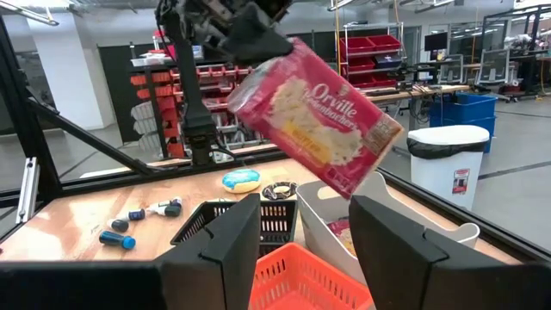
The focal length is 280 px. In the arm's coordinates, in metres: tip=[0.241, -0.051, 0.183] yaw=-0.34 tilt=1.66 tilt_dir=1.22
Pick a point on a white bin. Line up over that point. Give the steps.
White bin: pixel (324, 238)
Where the gripper would land: below the picture
Offset right in the picture: about 0.028 m
Offset up in the picture: about 0.170 m
Picture right, in the arm's axes = (cos(yaw), sin(yaw)) = (cos(-0.34), sin(-0.34)) = (0.943, -0.333)
Picture up, in the arm's axes = (-sin(yaw), cos(yaw)) = (0.333, 0.943)
Move = offset right * picture right + offset up * picture up = 0.028 * (0.943, -0.333) + 0.170 * (0.333, 0.943) = (0.083, 0.151) m
New position = tip + move = (0.241, -0.051) + (0.083, 0.151) = (0.324, 0.100) m
Distance to move = sqrt(0.083^2 + 0.151^2) = 0.172 m
Lined up before the move (within 0.02 m)? 0.172 >= 0.02, so no
